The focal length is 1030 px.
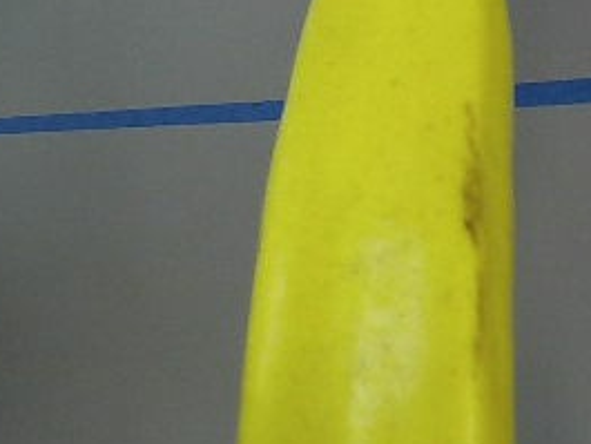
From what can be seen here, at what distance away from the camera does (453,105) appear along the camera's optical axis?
157mm

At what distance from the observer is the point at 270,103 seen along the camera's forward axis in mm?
507

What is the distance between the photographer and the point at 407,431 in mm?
137

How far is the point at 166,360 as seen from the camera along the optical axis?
55.8cm

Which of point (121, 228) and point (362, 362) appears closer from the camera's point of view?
point (362, 362)

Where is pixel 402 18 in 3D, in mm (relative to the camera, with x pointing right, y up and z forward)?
(17, 33, 166)

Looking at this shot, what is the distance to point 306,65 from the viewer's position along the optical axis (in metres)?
0.17

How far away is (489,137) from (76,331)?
1.555 ft

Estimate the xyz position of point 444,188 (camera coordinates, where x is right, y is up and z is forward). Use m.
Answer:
(0.022, 0.005, 0.149)

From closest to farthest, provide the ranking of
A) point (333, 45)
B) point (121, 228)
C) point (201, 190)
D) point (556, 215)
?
1. point (333, 45)
2. point (556, 215)
3. point (201, 190)
4. point (121, 228)

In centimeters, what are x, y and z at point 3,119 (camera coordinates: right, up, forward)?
(-17.9, 6.3, 62.9)

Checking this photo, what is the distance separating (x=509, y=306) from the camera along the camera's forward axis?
0.15 m

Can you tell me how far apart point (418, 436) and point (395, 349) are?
0.01m

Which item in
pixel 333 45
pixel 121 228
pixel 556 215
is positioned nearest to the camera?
pixel 333 45

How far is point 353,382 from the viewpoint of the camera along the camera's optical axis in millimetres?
139

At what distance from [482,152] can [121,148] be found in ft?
1.42

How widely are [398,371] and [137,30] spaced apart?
44.9 centimetres

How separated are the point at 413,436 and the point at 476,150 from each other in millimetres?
45

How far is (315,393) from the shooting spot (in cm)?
14.1

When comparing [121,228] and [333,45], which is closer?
[333,45]

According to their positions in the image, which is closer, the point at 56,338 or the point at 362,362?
the point at 362,362

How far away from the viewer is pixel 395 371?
0.14 meters

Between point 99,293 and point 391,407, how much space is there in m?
0.47
